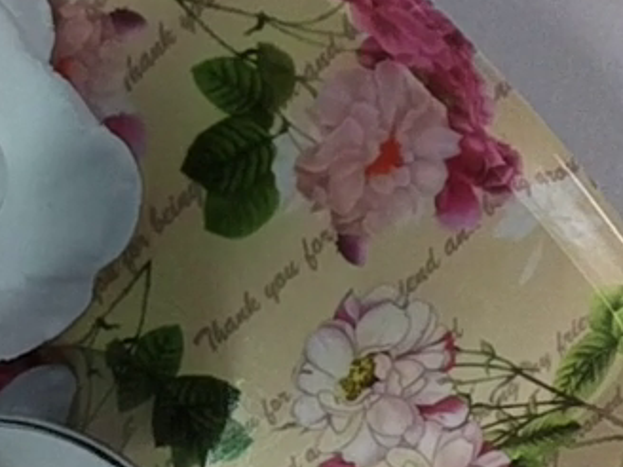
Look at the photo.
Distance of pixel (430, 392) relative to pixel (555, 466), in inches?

1.5 in

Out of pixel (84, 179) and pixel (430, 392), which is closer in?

Pixel (84, 179)

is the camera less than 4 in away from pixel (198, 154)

No

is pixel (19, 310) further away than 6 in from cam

No

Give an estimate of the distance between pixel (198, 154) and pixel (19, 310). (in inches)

1.9 in

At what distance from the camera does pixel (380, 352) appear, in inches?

5.3 in

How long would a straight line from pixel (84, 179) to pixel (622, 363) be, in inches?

4.8 in

